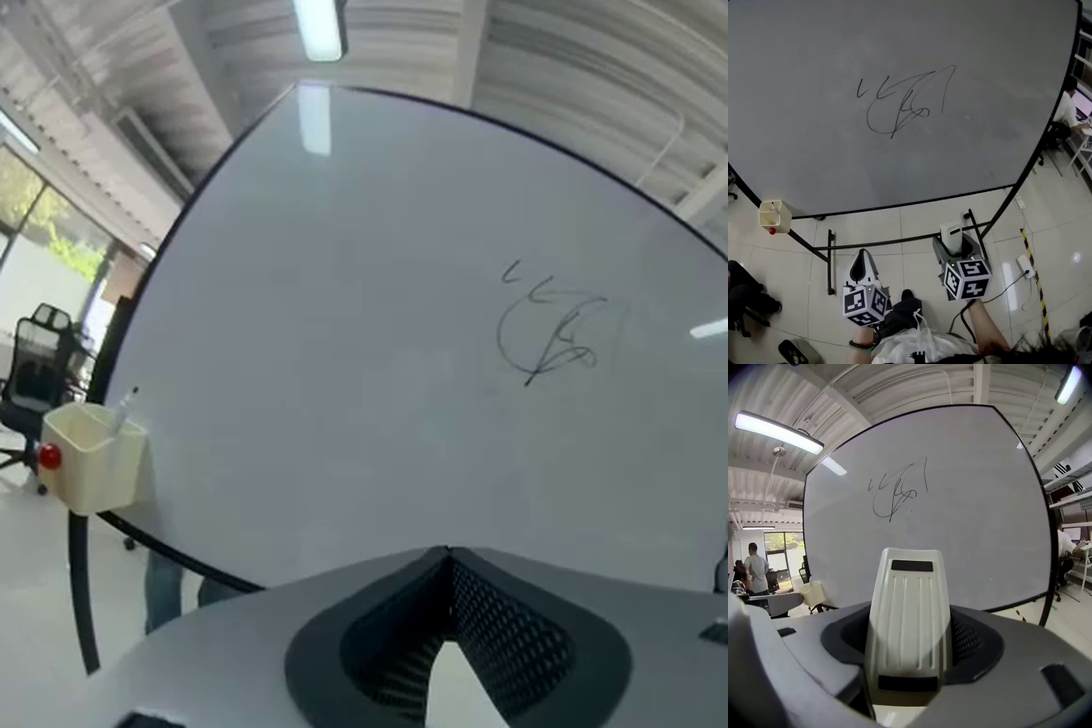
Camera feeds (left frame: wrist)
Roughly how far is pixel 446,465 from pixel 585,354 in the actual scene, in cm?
26.7 centimetres.
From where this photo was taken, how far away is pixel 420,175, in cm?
44.0 centimetres.
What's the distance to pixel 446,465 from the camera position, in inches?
12.9 inches.
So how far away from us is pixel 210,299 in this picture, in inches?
16.6 inches.
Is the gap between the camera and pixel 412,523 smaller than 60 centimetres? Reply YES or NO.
YES.
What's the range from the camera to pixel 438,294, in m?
0.382 metres.
